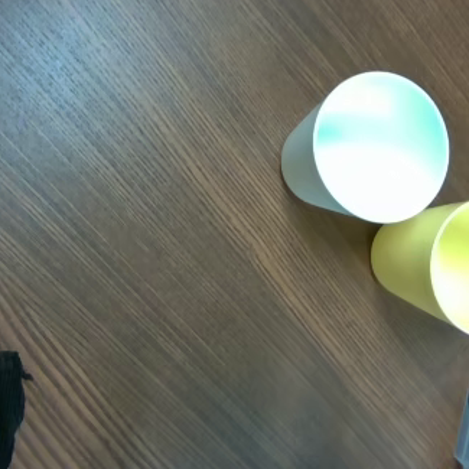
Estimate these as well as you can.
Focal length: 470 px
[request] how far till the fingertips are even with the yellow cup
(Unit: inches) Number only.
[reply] 7.6
